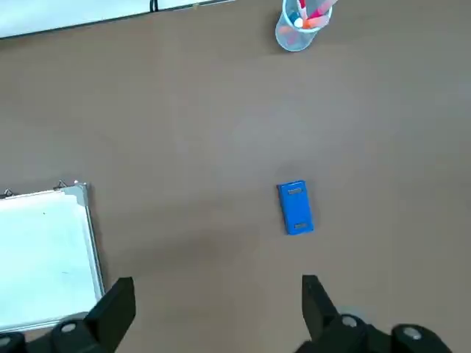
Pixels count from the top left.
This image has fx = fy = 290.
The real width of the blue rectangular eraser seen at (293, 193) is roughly 5.6 centimetres.
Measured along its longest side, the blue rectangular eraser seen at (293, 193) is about 10.8 centimetres.
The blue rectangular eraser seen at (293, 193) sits 58.7 centimetres from the camera.
